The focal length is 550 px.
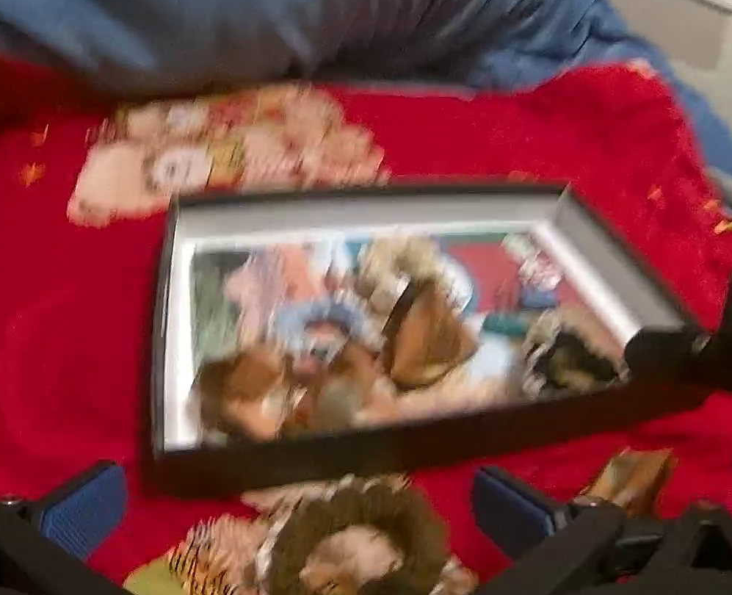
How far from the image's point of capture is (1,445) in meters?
0.219

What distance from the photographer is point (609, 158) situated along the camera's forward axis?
23.95 inches

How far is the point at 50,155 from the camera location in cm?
47.5

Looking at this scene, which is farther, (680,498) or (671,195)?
(671,195)

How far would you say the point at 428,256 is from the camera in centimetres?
36.4

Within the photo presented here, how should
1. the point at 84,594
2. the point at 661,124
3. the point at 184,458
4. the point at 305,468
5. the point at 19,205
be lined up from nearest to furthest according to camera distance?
the point at 84,594, the point at 184,458, the point at 305,468, the point at 19,205, the point at 661,124

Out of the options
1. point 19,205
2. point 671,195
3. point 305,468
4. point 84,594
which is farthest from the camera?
point 671,195

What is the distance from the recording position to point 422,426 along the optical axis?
231 mm

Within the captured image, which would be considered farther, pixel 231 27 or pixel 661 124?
pixel 661 124

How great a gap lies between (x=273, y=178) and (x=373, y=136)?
0.504 feet

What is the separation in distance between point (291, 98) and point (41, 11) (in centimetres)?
31.8

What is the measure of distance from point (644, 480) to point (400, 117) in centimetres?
50.7

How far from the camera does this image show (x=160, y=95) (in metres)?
0.613

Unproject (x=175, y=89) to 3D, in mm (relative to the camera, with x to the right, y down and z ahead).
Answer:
(-227, -259, 609)

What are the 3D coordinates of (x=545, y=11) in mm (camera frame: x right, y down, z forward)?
(286, -441, 732)

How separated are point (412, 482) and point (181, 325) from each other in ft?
0.525

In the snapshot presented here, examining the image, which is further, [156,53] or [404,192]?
[156,53]

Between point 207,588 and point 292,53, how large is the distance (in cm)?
61.1

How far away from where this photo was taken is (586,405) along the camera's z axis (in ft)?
0.836

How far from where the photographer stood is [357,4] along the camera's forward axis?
0.616m

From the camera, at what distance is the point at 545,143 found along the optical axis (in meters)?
0.616

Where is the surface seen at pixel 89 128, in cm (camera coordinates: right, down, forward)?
(-30.3, -19.5, 53.5)

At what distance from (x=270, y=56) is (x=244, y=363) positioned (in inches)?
19.99
